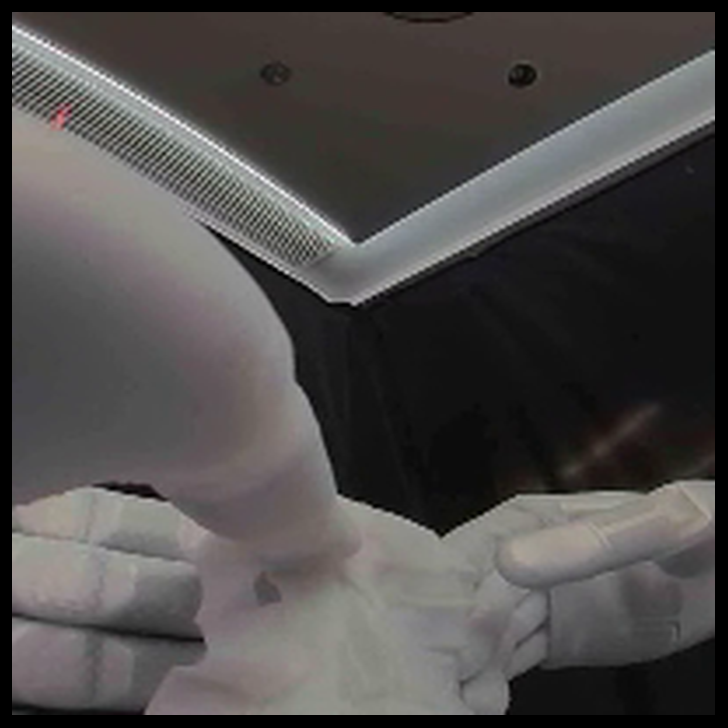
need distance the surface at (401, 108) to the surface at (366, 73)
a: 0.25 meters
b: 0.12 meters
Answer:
b
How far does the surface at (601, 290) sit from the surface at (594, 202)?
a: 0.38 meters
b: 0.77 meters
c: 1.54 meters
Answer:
a
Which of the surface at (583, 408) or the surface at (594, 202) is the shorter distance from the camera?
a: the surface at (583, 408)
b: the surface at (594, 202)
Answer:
a
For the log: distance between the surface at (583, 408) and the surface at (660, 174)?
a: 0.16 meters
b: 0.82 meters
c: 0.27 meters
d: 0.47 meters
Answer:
b
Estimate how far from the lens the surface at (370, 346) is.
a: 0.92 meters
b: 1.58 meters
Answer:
b
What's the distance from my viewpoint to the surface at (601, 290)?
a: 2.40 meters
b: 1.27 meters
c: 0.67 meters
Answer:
b
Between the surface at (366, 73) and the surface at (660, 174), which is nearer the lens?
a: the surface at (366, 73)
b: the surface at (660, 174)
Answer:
a
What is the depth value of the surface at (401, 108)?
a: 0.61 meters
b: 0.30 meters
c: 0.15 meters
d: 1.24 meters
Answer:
d
